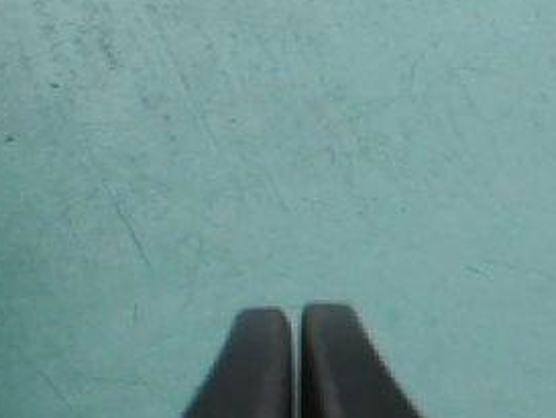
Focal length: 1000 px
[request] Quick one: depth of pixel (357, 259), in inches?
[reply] Estimated at 13.8 in.
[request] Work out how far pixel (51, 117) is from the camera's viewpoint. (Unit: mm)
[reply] 375 mm.
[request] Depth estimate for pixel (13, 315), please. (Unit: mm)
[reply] Roughly 332 mm from the viewpoint.
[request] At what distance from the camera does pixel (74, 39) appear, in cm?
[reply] Looks like 39.6 cm.
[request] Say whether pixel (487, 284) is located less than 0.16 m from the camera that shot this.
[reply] Nope
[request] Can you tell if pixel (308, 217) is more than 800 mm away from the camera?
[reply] Nope
